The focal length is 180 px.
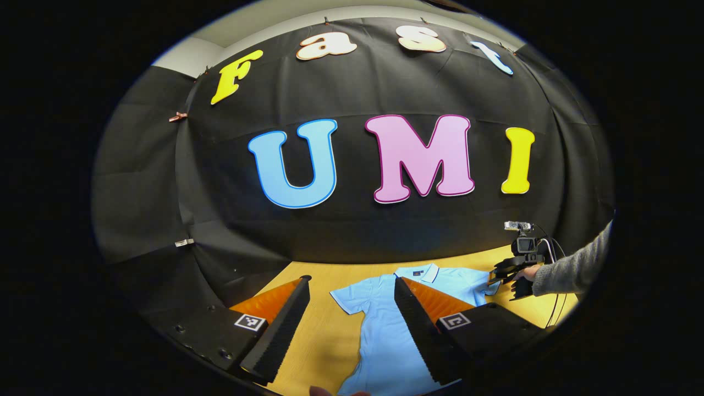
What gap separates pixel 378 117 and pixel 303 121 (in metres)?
0.248

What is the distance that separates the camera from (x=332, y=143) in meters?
0.532

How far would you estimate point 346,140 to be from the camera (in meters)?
0.525

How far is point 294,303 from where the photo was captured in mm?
102

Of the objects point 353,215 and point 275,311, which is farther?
point 353,215

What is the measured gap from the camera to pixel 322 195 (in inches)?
23.38

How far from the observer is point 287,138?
0.540 m

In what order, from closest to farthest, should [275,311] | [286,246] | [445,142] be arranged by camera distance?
[275,311]
[445,142]
[286,246]

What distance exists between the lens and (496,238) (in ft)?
1.895

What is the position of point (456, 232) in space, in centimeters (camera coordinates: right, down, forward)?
(41.4, 13.7, 59.3)

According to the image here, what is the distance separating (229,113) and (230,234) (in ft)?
2.040

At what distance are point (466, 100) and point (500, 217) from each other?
54.2cm

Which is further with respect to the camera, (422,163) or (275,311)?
(422,163)

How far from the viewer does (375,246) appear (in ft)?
2.212

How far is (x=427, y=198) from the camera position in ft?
1.825

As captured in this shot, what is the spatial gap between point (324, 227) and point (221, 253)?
1.795ft

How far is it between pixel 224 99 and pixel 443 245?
1.209 metres

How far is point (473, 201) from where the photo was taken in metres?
0.532

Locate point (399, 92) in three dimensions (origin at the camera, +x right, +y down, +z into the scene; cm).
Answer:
(15.9, -40.8, 46.1)

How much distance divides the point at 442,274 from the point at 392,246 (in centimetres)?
23.9

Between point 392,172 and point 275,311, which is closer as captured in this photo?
point 275,311

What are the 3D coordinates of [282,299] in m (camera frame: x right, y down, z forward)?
(-0.050, 0.081, 0.103)

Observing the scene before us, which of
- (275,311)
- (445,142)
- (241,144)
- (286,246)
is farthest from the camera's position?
(286,246)
